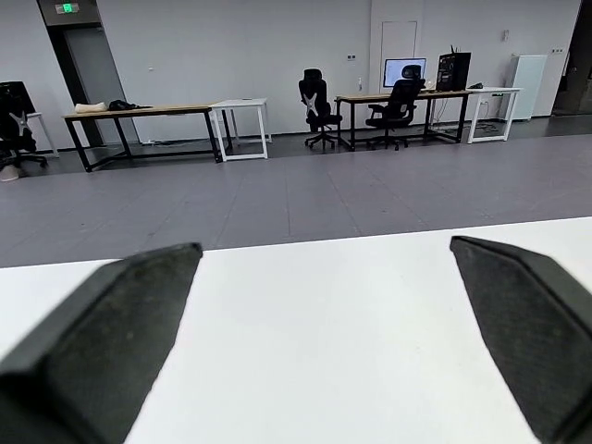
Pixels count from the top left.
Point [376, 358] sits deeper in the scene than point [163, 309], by 7.0 inches.
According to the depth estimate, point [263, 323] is 11.5 inches from the camera.
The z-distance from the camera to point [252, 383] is 9.2 inches.
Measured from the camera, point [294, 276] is 14.2 inches away.
